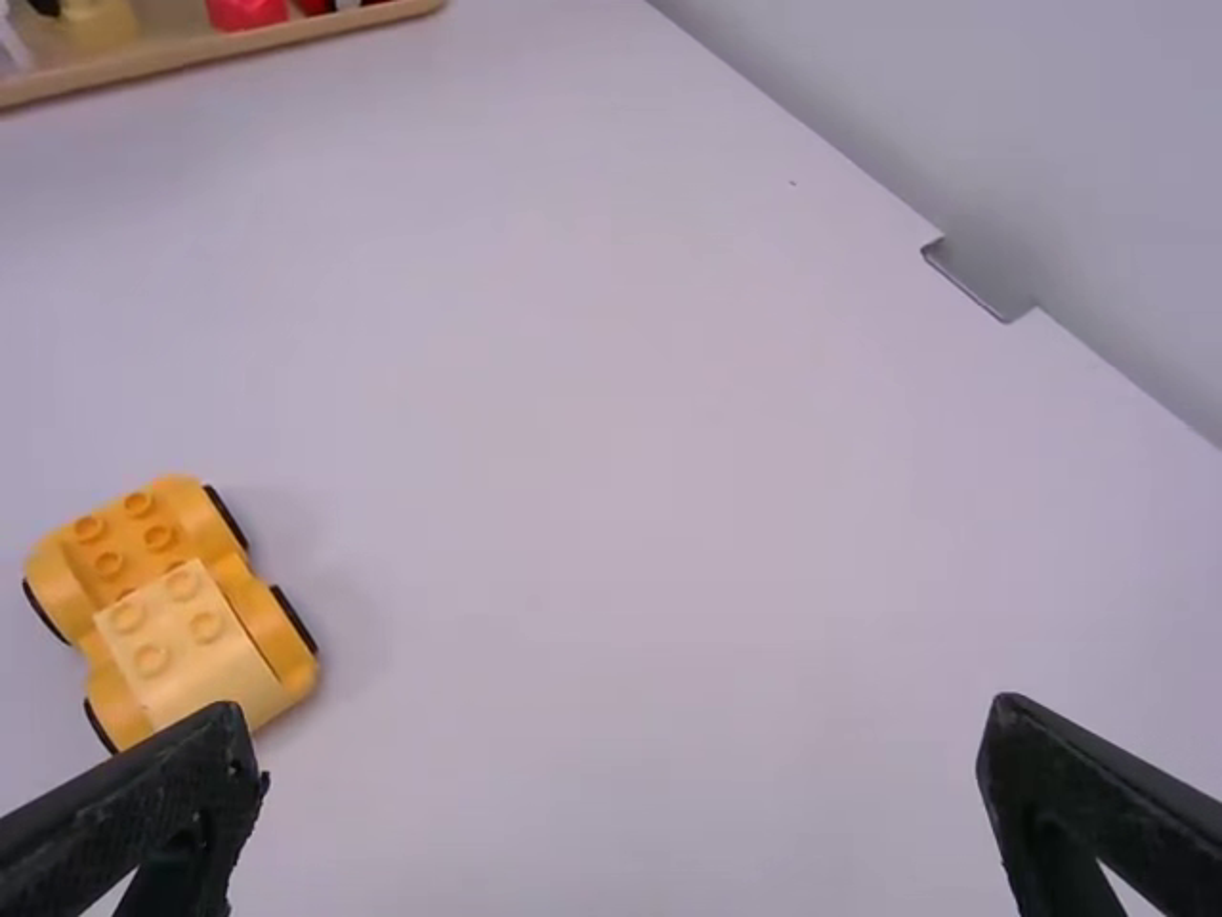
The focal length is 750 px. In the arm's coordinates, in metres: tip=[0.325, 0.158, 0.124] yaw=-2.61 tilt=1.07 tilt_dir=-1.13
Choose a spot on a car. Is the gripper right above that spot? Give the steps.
Car: pixel (189, 650)
Going straight down, the gripper lands at: (544, 883)
Gap right in the picture: about -0.105 m
Gap up in the picture: about 0.052 m
Picture right, in the arm's axes = (cos(yaw), sin(yaw)) = (cos(-2.61), sin(-2.61)) = (-0.862, -0.507)
Picture up, in the arm's axes = (-sin(yaw), cos(yaw)) = (0.507, -0.862)
Move = gap right * picture right + gap up * picture up = -0.105 * (-0.862, -0.507) + 0.052 * (0.507, -0.862) = (0.117, 0.008) m
Target = tip + move = (0.325, 0.158) + (0.117, 0.008) = (0.442, 0.166) m
Distance to move = sqrt(0.117^2 + 0.008^2) = 0.117 m
Lined up (within 0.02 m)? 0.117 >= 0.02, so no
